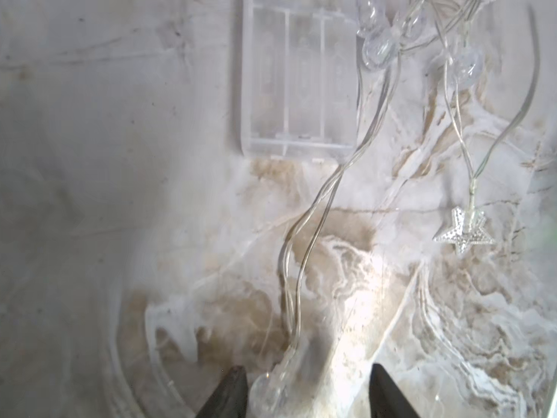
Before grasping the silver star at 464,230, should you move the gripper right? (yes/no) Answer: Yes
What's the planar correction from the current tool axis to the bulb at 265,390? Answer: Shift 0.020 m to the left and 0.023 m down.
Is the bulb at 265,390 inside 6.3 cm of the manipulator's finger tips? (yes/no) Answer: Yes
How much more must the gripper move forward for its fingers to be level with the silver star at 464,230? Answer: I'd say 0.063 m.
